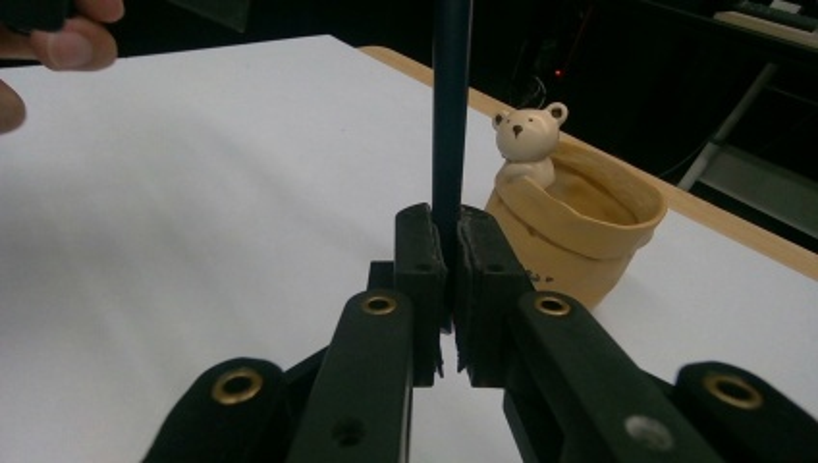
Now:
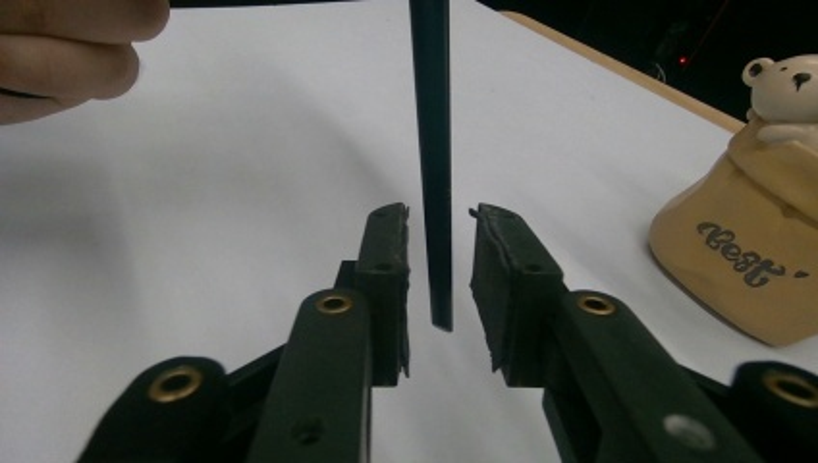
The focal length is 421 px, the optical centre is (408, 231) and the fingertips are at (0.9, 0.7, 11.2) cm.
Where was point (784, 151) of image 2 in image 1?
[521, 184]
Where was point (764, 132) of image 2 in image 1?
[508, 169]
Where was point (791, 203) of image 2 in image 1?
[531, 225]
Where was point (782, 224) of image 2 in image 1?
[531, 241]
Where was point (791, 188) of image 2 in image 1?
[529, 213]
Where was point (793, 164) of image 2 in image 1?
[527, 195]
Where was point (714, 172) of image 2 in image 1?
[490, 201]
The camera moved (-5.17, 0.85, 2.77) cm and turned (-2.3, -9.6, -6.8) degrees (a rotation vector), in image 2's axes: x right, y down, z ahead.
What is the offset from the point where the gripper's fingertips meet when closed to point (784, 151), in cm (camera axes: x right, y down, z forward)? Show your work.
Same point in image 1: (521, 184)
Lens distortion: small
Without the rotation = (521, 184) rotated by (2.3, 9.6, 6.8) degrees = (608, 182)
Shift in x = 608 - 784 = -176 px
Pixels from centre = 608 - 408 = 200 px
Depth = (focal length * move right - pixels from centre * move ahead) / shift = (421 * (-5.17) - 200 * 2.77) / (-176) = (-2176.57 - 554) / (-176) = -2730.57 / (-176) = 15.5 cm
Right of the camera ~ 14.0 cm
Down from the camera ~ -3.0 cm
Offset = (right, down, depth) - fingertips = (14.0, -3.0, 15.5) - (0.9, 0.7, 11.2) = (13.1, -3.7, 4.3) cm
Between the fingers? no
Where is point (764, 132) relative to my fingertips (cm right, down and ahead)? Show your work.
Same point in image 1: (508, 169)
Lens distortion: small
Without the rotation = (508, 169) rotated by (2.3, 9.6, 6.8) degrees = (595, 165)
Shift in x = 595 - 764 = -169 px
Pixels from centre = 595 - 408 = 187 px
Depth = (focal length * move right - pixels from centre * move ahead) / shift = (421 * (-5.17) - 187 * 2.77) / (-169) = (-2176.57 - 517.99) / (-169) = -2694.56 / (-169) = 15.9 cm
Right of the camera ~ 13.6 cm
Down from the camera ~ -3.8 cm
Offset = (right, down, depth) - fingertips = (13.6, -3.8, 15.9) - (0.9, 0.7, 11.2) = (12.7, -4.5, 4.7) cm
Between the fingers? no
